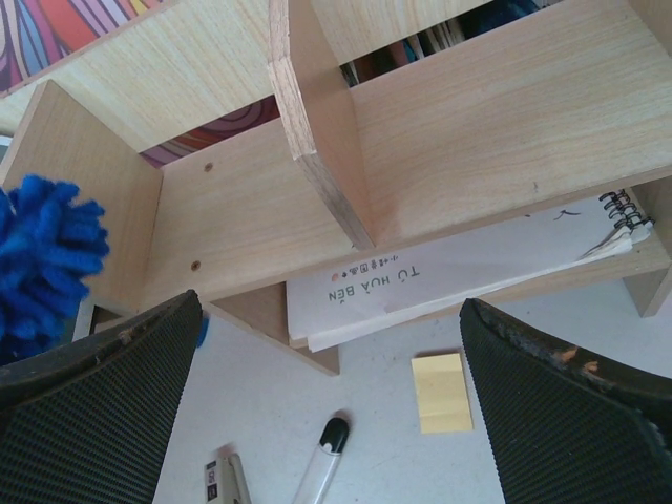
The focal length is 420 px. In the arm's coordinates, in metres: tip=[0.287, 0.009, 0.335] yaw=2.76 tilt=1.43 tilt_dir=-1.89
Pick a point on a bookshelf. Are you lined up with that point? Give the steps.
Bookshelf: at (481, 133)
Spot straight below the gripper: (469, 431)
Gap right in the image ~ 0.065 m
Gap up in the image ~ 0.133 m
Image right, in the arm's axes = (cos(yaw), sin(yaw)) = (cos(2.76), sin(2.76)) = (-0.928, 0.372)
Image up, in the arm's axes = (-sin(yaw), cos(yaw)) = (-0.372, -0.928)
Move = gap right * image right + gap up * image up = 0.065 * (-0.928, 0.372) + 0.133 * (-0.372, -0.928) = (-0.110, -0.099) m
Target = tip + move = (0.287, 0.009) + (-0.110, -0.099) = (0.177, -0.090) m
Distance to move = sqrt((-0.110)**2 + (-0.099)**2) = 0.148 m
Lined up (within 0.02 m)? 0.148 >= 0.02, so no
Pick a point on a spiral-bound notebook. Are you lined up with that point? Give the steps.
Spiral-bound notebook: at (337, 305)
Spot straight below the gripper: (469, 431)
Gap right in the image ~ -0.081 m
Gap up in the image ~ 0.091 m
Image right, in the arm's axes = (cos(yaw), sin(yaw)) = (cos(2.76), sin(2.76)) = (-0.928, 0.372)
Image up, in the arm's axes = (-sin(yaw), cos(yaw)) = (-0.372, -0.928)
Move = gap right * image right + gap up * image up = -0.081 * (-0.928, 0.372) + 0.091 * (-0.372, -0.928) = (0.041, -0.115) m
Target = tip + move = (0.287, 0.009) + (0.041, -0.115) = (0.328, -0.106) m
Distance to move = sqrt(0.041**2 + (-0.115)**2) = 0.122 m
Lined up (within 0.02 m)? 0.122 >= 0.02, so no
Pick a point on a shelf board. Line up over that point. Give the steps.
Shelf board: at (544, 112)
Spot straight below the gripper: (469, 431)
Gap right in the image ~ 0.101 m
Gap up in the image ~ 0.135 m
Image right, in the arm's axes = (cos(yaw), sin(yaw)) = (cos(2.76), sin(2.76)) = (-0.928, 0.372)
Image up, in the arm's axes = (-sin(yaw), cos(yaw)) = (-0.372, -0.928)
Move = gap right * image right + gap up * image up = 0.101 * (-0.928, 0.372) + 0.135 * (-0.372, -0.928) = (-0.144, -0.088) m
Target = tip + move = (0.287, 0.009) + (-0.144, -0.088) = (0.143, -0.079) m
Distance to move = sqrt((-0.144)**2 + (-0.088)**2) = 0.169 m
Lined up already (within 0.02 m)? 0.169 >= 0.02, so no
